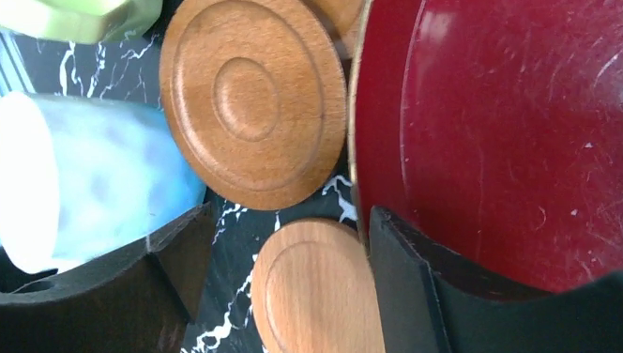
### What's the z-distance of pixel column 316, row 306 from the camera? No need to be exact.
20 centimetres

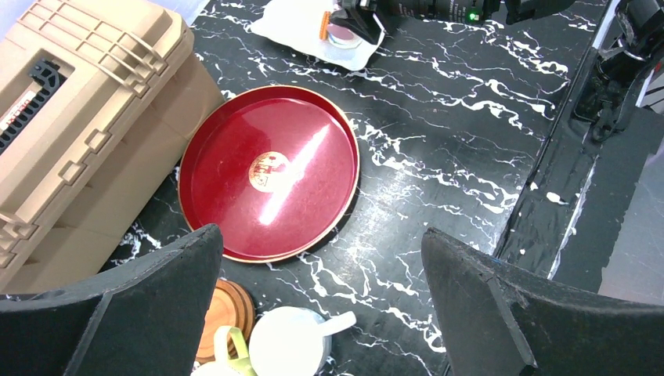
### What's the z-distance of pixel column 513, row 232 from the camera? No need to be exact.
46 centimetres

